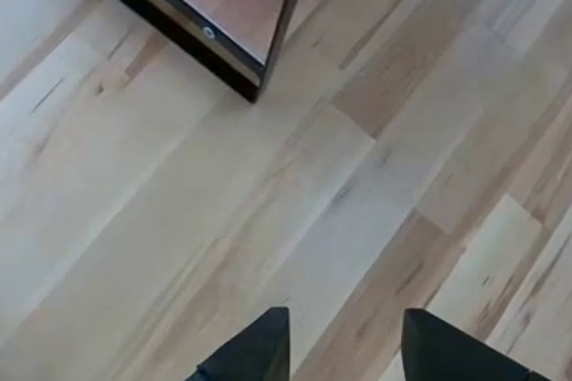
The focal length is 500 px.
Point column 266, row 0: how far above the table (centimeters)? 5.0 cm
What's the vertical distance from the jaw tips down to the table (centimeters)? 18.4 cm
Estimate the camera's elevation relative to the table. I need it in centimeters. 29.1 cm
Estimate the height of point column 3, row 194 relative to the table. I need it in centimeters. 0.0 cm
